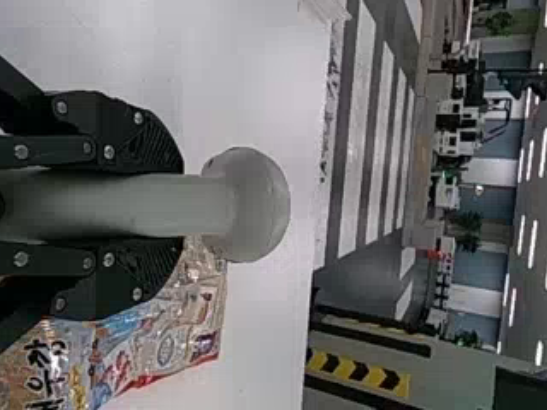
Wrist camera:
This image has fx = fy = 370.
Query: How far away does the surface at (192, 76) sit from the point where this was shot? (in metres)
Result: 0.368
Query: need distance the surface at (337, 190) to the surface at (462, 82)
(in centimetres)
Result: 677.9
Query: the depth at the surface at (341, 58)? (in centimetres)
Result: 282.8
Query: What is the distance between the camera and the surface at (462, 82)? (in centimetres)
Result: 806.3
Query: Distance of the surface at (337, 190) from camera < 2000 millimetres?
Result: no
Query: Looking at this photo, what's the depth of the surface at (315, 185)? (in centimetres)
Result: 66.2
